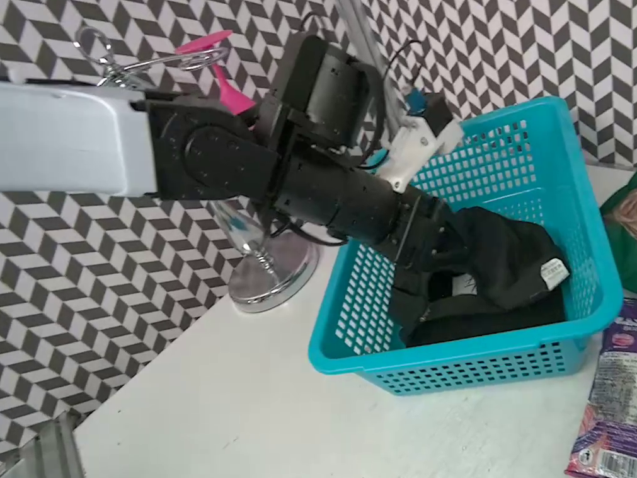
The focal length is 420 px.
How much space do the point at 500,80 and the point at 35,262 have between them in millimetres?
671

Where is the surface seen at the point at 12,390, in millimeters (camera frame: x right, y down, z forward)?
(-407, 198, 661)

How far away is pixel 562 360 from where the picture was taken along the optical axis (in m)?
0.320

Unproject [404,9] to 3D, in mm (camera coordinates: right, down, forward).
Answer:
(141, -328, 673)

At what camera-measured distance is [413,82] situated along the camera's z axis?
29.55 inches

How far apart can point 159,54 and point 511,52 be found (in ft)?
1.560

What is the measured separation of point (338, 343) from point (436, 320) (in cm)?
10.4

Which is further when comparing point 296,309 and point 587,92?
point 296,309

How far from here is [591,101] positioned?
49.2cm

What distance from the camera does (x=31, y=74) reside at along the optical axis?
591 mm

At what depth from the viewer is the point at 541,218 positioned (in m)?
0.503

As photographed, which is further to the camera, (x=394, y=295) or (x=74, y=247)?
(x=74, y=247)

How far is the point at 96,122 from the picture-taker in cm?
27.6

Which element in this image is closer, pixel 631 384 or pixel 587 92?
pixel 631 384

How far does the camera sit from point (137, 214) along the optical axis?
682mm

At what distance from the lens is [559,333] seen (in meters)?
0.269

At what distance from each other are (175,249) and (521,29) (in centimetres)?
57.8

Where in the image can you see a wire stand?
[268, 282]
